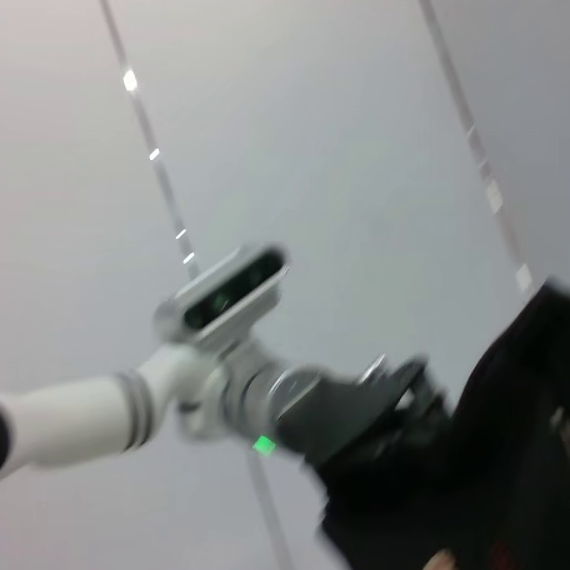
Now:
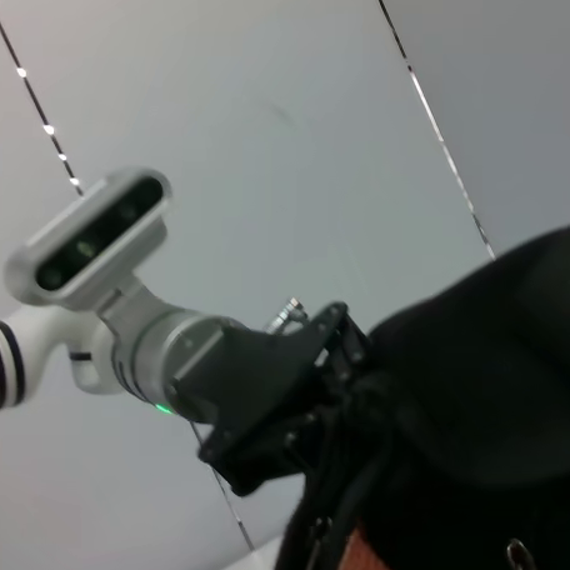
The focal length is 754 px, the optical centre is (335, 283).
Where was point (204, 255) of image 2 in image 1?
[263, 334]
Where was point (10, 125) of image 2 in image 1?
[111, 205]
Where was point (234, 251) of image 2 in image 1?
[290, 333]
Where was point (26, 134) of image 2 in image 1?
[124, 213]
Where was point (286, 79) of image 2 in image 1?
[351, 187]
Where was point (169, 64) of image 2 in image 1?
[252, 165]
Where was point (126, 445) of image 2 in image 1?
[174, 503]
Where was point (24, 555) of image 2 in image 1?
out of view
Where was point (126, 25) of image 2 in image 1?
[220, 130]
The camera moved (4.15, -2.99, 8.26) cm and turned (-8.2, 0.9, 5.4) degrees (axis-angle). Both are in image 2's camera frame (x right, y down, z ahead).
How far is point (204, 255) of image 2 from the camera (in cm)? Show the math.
Same point in image 1: (263, 334)
Lens distortion: small
With the camera's turn undone = (263, 334) rotated by (8.2, -0.9, -5.4) degrees = (251, 233)
Parallax in x = 251 - 204 = 47 px
Pixels from centre = 251 - 335 = -84 px
Depth = (focal length × move right - pixels from centre × move ahead) / parallax = (754 × 4.15 - (-84) × 8.26) / 47 = (3129.1 - (-693.84)) / 47 = 3822.94 / 47 = 81.3 cm
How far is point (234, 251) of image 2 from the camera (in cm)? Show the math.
Same point in image 1: (290, 333)
Lens distortion: small
With the camera's turn undone = (290, 333) rotated by (8.2, -0.9, -5.4) degrees = (278, 230)
Parallax in x = 278 - 234 = 44 px
Pixels from centre = 278 - 335 = -57 px
Depth = (focal length × move right - pixels from centre × move ahead) / parallax = (754 × 4.15 - (-57) × 8.26) / 44 = (3129.1 - (-470.82)) / 44 = 3599.92 / 44 = 81.8 cm
